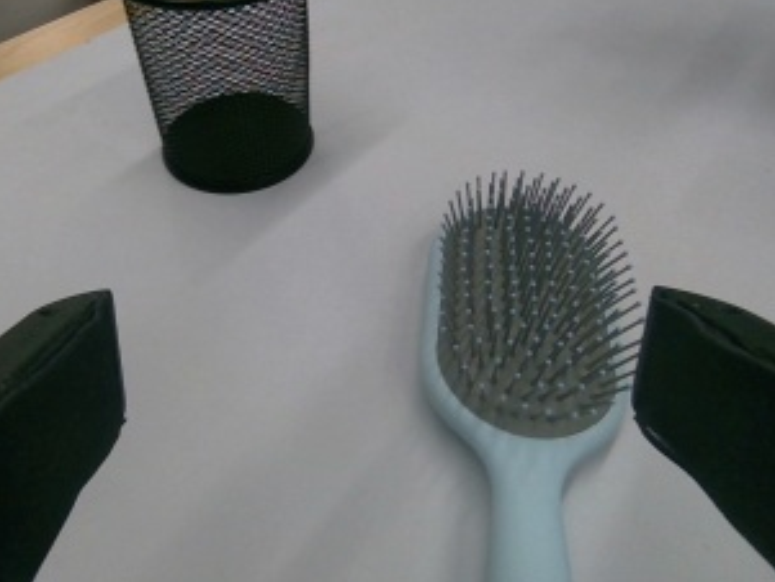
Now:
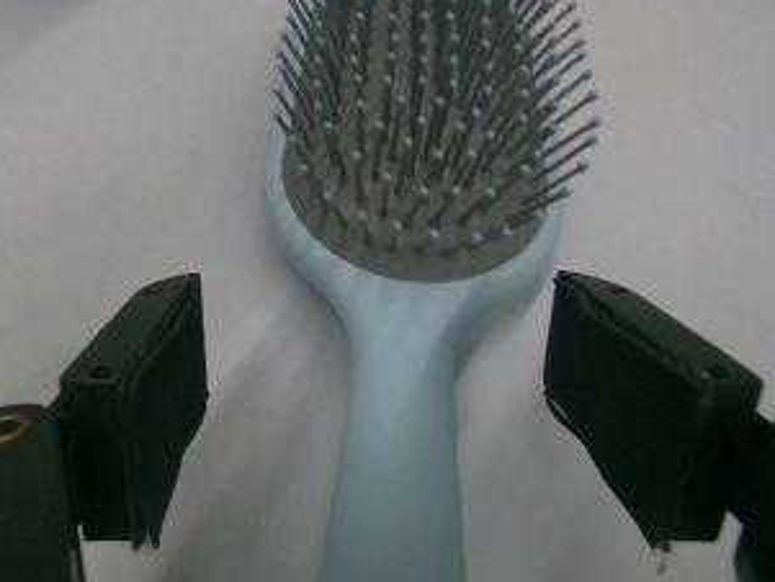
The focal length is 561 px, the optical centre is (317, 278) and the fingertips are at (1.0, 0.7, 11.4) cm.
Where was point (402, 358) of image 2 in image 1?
[527, 499]
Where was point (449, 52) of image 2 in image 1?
[547, 295]
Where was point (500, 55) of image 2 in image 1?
[582, 294]
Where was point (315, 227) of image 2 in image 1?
[463, 398]
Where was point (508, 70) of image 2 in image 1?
[586, 305]
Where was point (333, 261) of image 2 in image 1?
[476, 421]
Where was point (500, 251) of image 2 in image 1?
[587, 426]
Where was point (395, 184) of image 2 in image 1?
[516, 376]
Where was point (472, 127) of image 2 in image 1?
[566, 344]
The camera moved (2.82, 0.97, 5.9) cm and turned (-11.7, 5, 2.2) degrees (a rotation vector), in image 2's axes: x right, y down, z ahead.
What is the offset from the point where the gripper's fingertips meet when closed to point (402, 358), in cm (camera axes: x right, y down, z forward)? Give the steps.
In image 1: (527, 499)
Lens distortion: small
Without the rotation = (527, 499) rotated by (11.7, -5, -2.2) degrees = (469, 364)
Disparity in x = 469 − 402 = 67 px
Pixels from centre = 469 − 317 = 152 px
Depth = (focal length × move right − pixels from centre × move ahead) / disparity = (561 × 2.82 − 152 × 5.9) / 67 = (1582.02 − 896.8) / 67 = 685.22 / 67 = 10.2 cm
Right of the camera = (x − centre x) × depth / focal length = (402 − 317) × 10.2 / 561 = 1.5 cm
Down from the camera = (y − centre y) × depth / focal length = (358 − 278) × 10.2 / 561 = 1.5 cm
Offset = (right, down, depth) − fingertips = (1.5, 1.5, 10.2) − (1.0, 0.7, 11.4) = (0.5, 0.8, -1.2) cm
Between the fingers? yes
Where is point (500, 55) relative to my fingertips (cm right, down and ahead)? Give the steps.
In image 1: (582, 294)
Lens distortion: small
Without the rotation = (582, 294) rotated by (11.7, -5, -2.2) degrees = (526, 171)
Disparity in y = 171 − 55 = 116 px
Pixels from centre = 171 − 278 = -107 px
Depth = (focal length × move down − pixels from centre × move ahead) / disparity = (561 × 0.97 − (-107) × 5.9) / 116 = (544.17 − (-631.3)) / 116 = 1175.47 / 116 = 10.1 cm
Right of the camera = (x − centre x) × depth / focal length = (500 − 317) × 10.1 / 561 = 3.3 cm
Down from the camera = (y − centre y) × depth / focal length = (55 − 278) × 10.1 / 561 = -4.0 cm
Offset = (right, down, depth) − fingertips = (3.3, -4.0, 10.1) − (1.0, 0.7, 11.4) = (2.3, -4.7, -1.3) cm
Between the fingers? no
